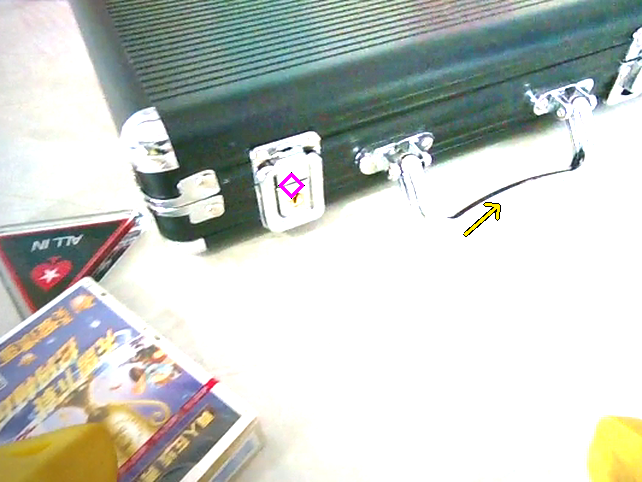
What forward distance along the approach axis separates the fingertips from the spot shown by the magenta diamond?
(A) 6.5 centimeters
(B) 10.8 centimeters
B
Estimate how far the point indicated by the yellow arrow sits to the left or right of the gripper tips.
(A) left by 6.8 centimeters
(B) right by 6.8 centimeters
B
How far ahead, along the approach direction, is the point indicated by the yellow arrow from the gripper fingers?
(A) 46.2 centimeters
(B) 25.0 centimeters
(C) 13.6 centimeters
C
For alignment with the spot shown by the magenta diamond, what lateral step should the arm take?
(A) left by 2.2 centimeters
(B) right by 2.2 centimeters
A
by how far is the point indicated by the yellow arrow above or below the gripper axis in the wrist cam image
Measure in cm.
up by 0.5 centimeters
